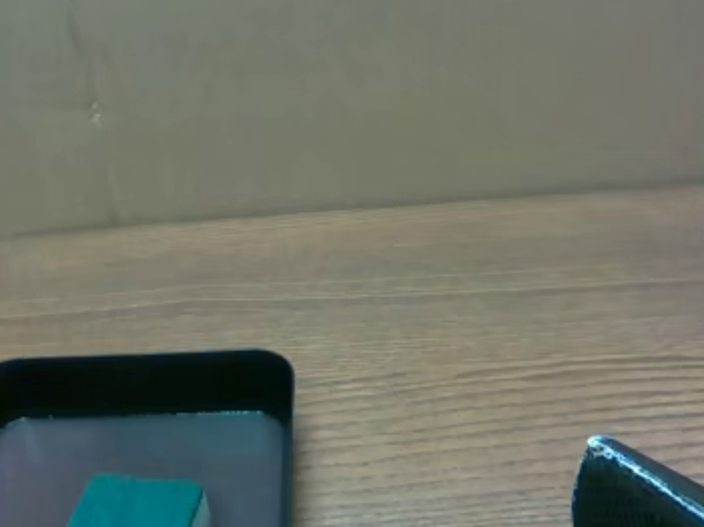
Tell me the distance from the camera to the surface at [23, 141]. 573 mm.
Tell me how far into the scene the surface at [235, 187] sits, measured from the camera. 619 mm.
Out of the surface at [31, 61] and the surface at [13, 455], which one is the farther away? The surface at [31, 61].
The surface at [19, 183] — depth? 595 mm.
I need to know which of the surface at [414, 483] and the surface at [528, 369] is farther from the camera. The surface at [528, 369].
